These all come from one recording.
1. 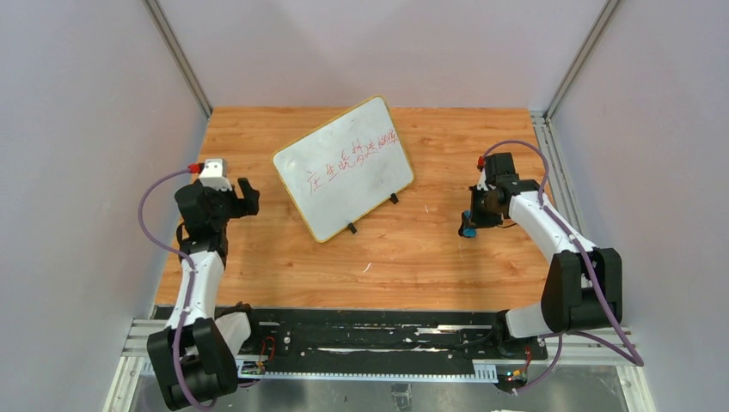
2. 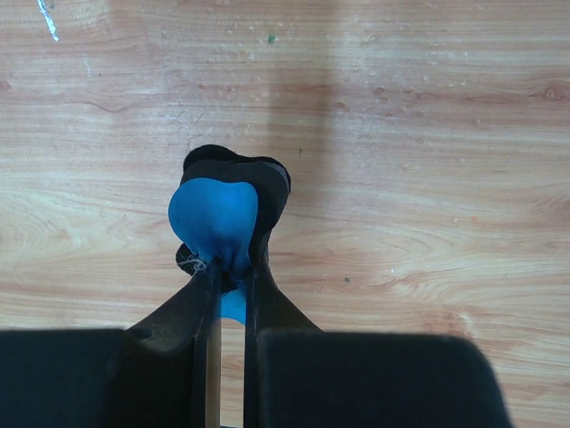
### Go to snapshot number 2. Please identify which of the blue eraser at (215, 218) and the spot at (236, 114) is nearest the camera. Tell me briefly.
The blue eraser at (215, 218) sits closer.

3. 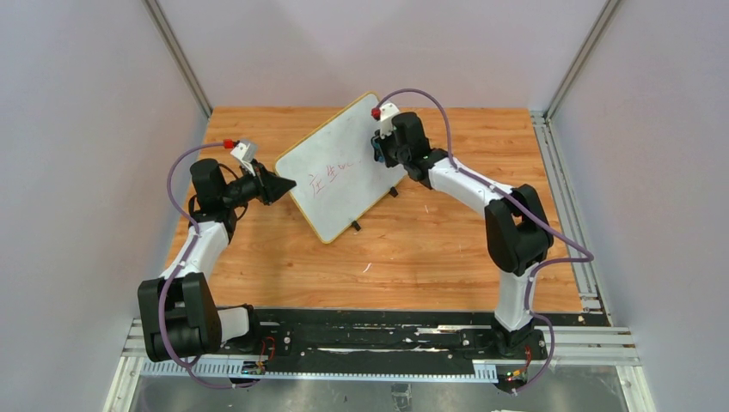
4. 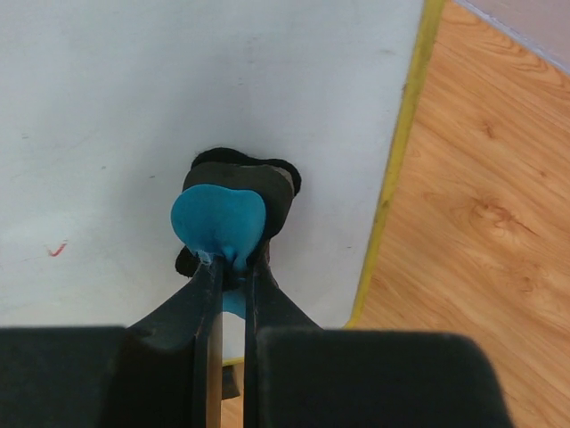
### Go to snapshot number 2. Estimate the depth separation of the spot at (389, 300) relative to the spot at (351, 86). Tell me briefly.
Roughly 5.4 cm.

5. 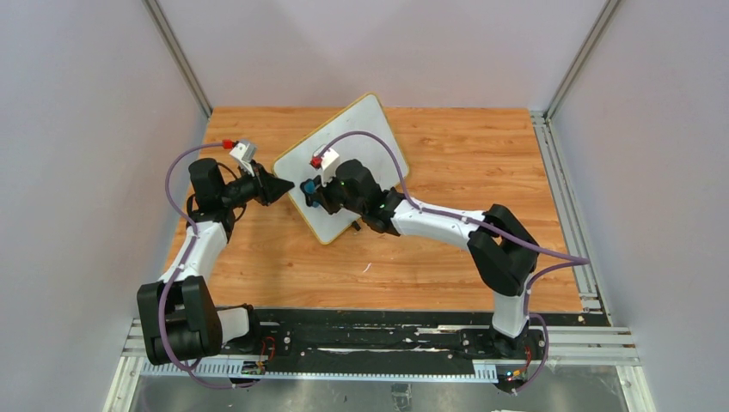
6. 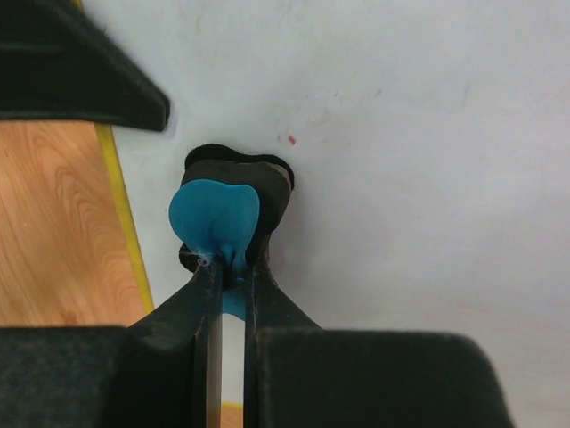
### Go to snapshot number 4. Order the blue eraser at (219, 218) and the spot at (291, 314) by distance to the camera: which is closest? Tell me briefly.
Looks like the spot at (291, 314).

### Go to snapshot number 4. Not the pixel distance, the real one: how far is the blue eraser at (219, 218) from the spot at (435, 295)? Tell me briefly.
It's about 22.7 cm.

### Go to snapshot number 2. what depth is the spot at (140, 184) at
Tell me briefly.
Maybe 20.7 cm.

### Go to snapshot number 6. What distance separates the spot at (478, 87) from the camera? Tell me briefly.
11.2 cm, roughly.

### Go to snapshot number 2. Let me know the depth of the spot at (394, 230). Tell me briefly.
Around 20.9 cm.

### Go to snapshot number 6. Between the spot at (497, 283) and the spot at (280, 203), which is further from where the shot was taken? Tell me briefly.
The spot at (497, 283), by depth.

